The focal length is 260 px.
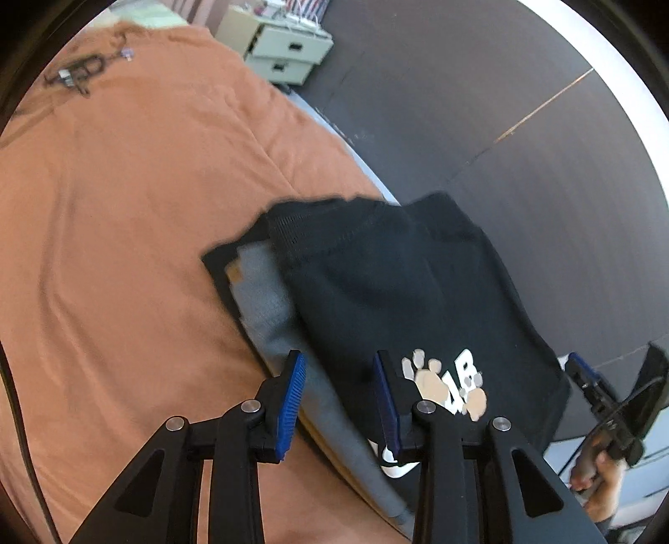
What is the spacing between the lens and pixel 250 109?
0.725ft

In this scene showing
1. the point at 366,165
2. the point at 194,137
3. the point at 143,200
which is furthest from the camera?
the point at 366,165

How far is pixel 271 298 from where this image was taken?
12.9cm

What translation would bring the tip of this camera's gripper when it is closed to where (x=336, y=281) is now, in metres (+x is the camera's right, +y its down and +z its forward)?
(0.001, -0.039, 0.003)

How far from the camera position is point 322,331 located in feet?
0.408

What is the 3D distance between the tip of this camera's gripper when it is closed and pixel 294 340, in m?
0.023

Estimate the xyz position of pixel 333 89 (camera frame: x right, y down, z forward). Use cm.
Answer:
(-1.0, -97.2, 96.8)

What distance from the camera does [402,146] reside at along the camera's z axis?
3.093ft

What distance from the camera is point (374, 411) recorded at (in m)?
0.122

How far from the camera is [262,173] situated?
19.9 cm

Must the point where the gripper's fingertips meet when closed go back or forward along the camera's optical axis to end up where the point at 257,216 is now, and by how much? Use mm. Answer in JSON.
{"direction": "forward", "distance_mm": 51}

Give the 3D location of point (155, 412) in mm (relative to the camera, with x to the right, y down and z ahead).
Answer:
(-101, 68, 106)

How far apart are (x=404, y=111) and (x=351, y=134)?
0.303 metres

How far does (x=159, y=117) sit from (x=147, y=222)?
0.130m

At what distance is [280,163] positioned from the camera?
21.3cm

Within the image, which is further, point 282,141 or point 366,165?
point 366,165

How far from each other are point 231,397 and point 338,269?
0.095 m

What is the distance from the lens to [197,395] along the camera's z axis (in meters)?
0.122

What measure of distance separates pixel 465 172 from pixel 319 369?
100.4cm

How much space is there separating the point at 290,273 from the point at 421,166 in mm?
1032

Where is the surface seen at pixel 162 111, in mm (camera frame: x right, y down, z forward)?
(-172, -177, 165)

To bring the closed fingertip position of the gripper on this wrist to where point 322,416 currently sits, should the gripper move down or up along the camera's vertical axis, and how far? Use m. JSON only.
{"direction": "down", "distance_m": 0.030}

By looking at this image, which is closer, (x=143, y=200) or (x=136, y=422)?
(x=136, y=422)

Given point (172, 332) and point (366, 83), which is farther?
point (366, 83)

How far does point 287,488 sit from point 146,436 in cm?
9.0

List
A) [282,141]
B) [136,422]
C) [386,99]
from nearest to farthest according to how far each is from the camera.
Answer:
[136,422]
[282,141]
[386,99]

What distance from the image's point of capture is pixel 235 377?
0.449ft
